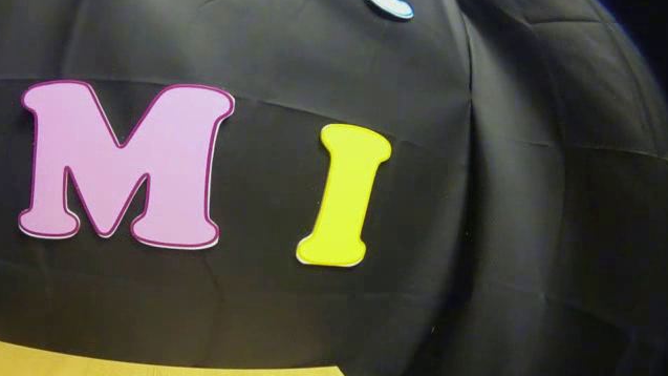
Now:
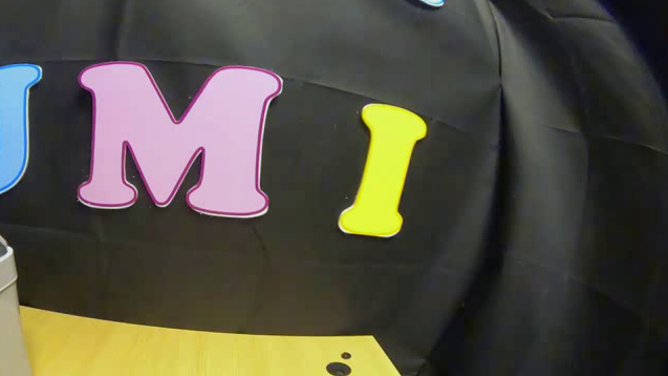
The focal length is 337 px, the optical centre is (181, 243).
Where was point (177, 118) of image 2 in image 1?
[121, 141]
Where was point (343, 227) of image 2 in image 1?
[301, 257]
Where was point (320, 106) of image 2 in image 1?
[276, 127]
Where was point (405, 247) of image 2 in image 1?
[368, 275]
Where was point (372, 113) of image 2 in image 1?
[332, 134]
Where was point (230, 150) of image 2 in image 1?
[177, 176]
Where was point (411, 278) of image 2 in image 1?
[376, 307]
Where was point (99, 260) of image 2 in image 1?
[42, 292]
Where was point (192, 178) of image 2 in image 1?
[136, 206]
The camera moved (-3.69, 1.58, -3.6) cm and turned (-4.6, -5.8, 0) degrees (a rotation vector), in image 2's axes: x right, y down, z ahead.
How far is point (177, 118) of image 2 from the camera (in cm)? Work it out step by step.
In image 1: (121, 141)
Lens distortion: too large to triangulate
Estimated depth ≈ 53.3 cm
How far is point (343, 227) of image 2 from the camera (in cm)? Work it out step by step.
In image 1: (301, 257)
Lens distortion: too large to triangulate
Estimated depth ≈ 60.1 cm
